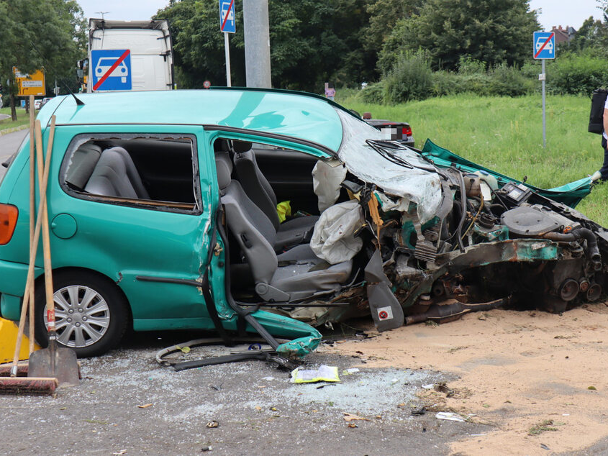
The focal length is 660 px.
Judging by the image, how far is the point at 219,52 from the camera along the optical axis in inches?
2085

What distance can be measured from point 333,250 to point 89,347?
1822 millimetres

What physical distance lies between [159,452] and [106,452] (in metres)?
0.26

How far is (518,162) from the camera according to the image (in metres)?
12.6

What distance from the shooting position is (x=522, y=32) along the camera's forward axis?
37.7 m

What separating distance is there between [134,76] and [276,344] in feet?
55.0

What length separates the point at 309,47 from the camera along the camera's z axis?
5094 centimetres

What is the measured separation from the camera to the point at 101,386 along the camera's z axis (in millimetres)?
4067

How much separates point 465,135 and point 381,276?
1278 cm

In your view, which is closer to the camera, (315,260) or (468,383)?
(468,383)

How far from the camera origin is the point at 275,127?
184 inches

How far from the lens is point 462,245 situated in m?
4.82

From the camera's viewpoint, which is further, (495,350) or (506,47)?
(506,47)

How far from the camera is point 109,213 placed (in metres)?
4.42

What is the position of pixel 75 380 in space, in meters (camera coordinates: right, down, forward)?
(-1.42, 0.95, 4.12)

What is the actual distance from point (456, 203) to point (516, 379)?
1587mm

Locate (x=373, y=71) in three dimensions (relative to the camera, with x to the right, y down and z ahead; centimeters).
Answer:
(557, -1249, 5259)

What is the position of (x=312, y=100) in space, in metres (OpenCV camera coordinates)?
(0.08, -1.12, 5.76)

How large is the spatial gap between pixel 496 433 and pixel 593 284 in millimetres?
2467

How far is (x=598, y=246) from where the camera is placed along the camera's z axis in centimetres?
513

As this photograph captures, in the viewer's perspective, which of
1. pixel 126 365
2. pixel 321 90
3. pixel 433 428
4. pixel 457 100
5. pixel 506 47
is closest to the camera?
pixel 433 428

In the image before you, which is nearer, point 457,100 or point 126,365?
point 126,365

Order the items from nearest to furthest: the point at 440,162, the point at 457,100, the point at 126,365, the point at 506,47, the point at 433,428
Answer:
the point at 433,428 → the point at 126,365 → the point at 440,162 → the point at 457,100 → the point at 506,47
